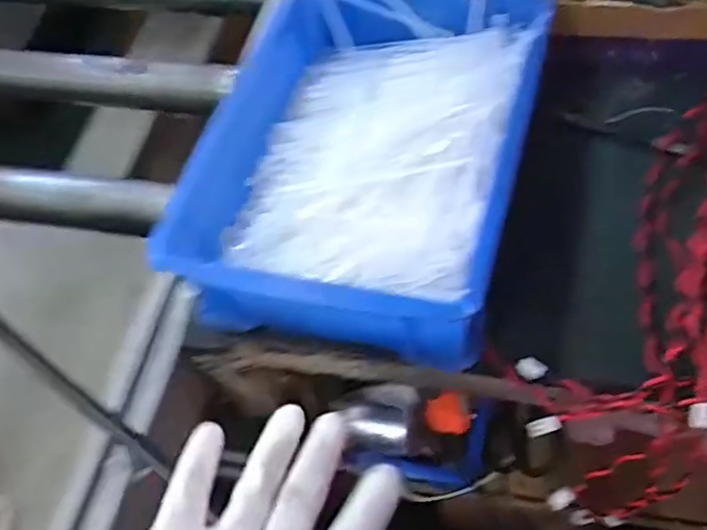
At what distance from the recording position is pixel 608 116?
54.3 centimetres

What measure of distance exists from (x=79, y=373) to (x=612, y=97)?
0.46 meters

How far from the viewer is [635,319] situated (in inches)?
17.28

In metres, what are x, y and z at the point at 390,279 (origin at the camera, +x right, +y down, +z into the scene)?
(0.024, 0.009, 0.421)

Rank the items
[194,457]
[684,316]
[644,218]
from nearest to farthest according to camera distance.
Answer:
[194,457]
[684,316]
[644,218]

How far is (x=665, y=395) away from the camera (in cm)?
41.4

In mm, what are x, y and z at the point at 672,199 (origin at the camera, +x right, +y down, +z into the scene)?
(236, -49, 487)

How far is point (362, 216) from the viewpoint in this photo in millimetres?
469

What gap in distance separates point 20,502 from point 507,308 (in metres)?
0.35

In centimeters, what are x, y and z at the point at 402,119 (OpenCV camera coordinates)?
(3.8, -11.0, 51.7)

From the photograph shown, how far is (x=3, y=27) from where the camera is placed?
2438 mm

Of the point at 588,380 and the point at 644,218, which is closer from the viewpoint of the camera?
the point at 588,380

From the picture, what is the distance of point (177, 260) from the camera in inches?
16.47

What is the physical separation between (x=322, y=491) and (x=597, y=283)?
250 mm

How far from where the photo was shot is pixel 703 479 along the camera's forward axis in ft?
1.51

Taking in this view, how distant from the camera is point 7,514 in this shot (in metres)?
0.44

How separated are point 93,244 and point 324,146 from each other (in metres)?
0.21

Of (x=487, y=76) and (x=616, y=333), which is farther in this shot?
(x=487, y=76)

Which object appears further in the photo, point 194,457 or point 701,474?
point 701,474

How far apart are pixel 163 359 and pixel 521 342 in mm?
253

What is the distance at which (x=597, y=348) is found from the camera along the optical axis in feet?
1.44

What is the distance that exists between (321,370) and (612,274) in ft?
0.71

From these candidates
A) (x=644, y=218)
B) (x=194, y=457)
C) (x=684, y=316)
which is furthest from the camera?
(x=644, y=218)
